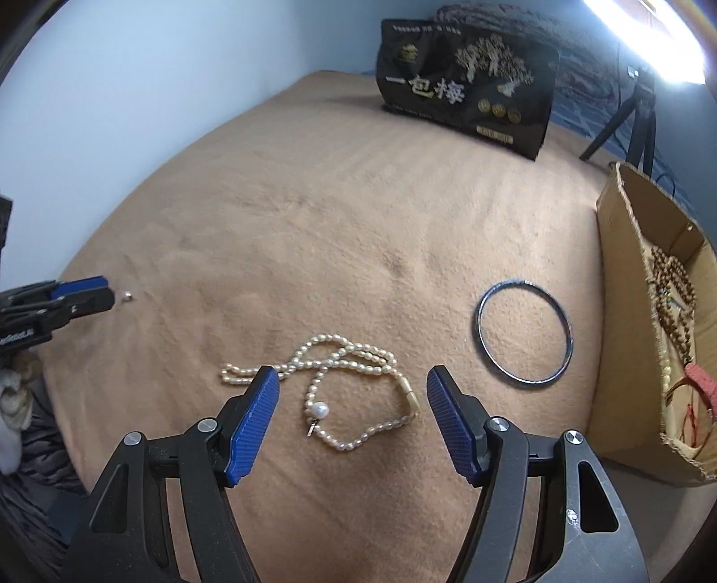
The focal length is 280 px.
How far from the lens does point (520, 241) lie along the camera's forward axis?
178 millimetres

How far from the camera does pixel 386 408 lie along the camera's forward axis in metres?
0.130

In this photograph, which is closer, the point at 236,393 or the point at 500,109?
the point at 236,393

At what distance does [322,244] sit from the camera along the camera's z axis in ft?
0.634

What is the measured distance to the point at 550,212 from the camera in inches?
7.65

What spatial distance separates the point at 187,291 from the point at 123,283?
10.5 cm

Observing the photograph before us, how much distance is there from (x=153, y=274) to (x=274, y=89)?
464 millimetres

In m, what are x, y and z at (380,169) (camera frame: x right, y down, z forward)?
(0.026, -0.121, 0.239)

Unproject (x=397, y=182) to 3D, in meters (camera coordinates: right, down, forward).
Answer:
(0.039, -0.102, 0.225)

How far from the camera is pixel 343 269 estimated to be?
179mm

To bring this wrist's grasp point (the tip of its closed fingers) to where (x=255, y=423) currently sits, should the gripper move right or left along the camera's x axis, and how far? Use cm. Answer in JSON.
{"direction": "left", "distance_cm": 3.5}

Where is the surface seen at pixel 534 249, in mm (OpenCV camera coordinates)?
(137, -37, 173)

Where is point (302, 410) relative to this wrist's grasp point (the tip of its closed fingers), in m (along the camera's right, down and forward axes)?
(-0.028, 0.022, 0.006)

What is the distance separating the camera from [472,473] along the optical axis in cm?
6.1

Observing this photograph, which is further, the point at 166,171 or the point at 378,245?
the point at 166,171

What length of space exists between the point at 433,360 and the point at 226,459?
0.364 ft

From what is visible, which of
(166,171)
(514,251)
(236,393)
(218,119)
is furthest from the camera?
(218,119)

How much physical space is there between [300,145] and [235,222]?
137mm

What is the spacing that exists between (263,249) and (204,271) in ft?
0.172

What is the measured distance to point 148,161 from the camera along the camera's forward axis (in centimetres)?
31.3

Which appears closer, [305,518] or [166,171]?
[305,518]

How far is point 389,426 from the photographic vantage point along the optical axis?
124 mm

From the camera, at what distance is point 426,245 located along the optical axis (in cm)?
18.3

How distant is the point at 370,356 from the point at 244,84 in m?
0.532

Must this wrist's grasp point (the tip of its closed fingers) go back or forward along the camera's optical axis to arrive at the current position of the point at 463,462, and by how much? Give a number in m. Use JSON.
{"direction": "back", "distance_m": 0.061}

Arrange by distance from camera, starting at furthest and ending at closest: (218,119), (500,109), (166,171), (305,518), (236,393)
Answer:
(218,119) → (166,171) → (500,109) → (236,393) → (305,518)

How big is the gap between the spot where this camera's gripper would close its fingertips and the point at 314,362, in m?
0.028
